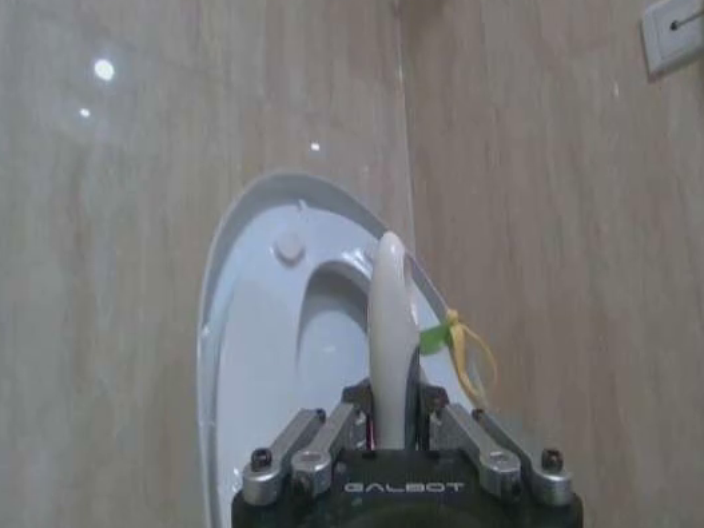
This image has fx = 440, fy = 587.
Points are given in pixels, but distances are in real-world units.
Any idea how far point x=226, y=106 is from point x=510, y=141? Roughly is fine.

Just about 58 cm.

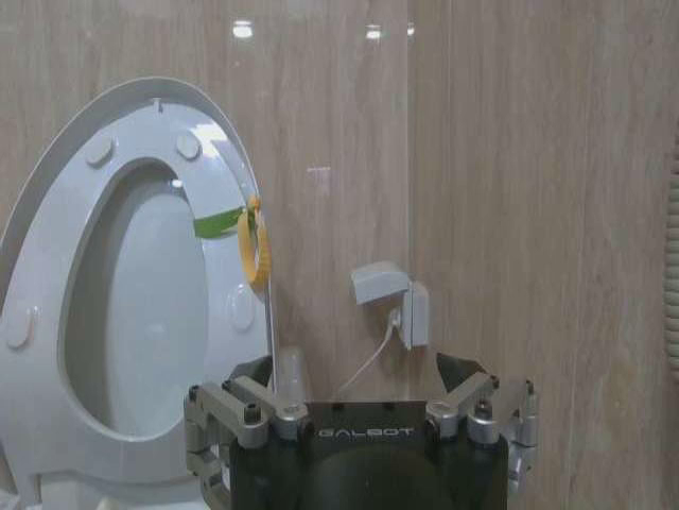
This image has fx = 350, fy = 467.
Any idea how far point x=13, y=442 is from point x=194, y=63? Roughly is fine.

Just about 60 cm.

